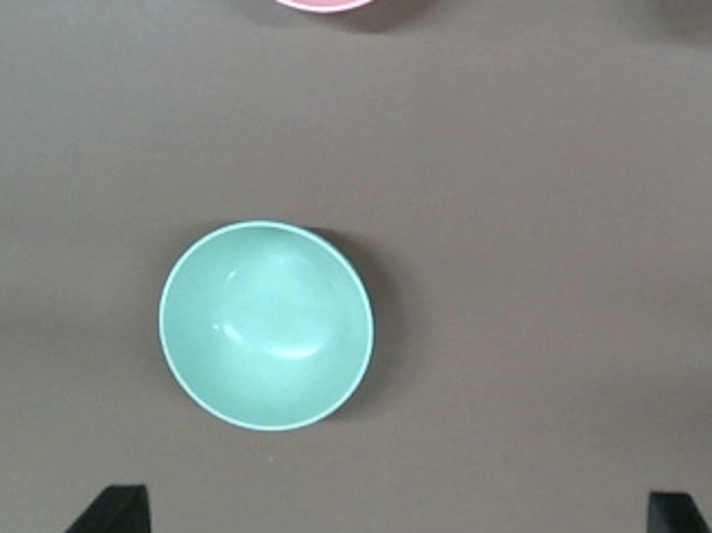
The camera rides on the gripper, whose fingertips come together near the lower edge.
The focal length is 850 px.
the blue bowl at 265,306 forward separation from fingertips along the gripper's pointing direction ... 0.41 metres.
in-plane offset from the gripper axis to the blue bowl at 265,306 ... 0.12 metres left, 0.06 metres down.
